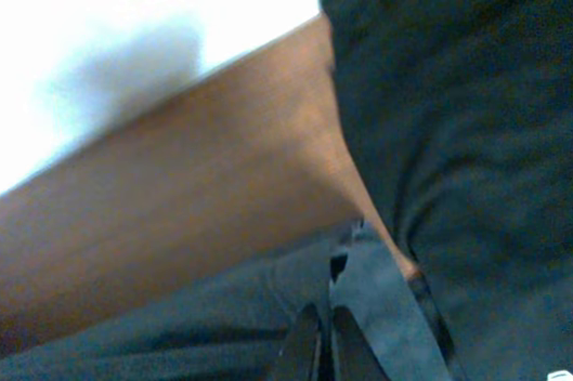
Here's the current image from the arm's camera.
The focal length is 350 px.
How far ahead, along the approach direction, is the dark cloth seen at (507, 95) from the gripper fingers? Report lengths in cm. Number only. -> 20.7
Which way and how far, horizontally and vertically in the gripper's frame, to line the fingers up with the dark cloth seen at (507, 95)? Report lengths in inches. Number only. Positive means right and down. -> +5.5, -1.1
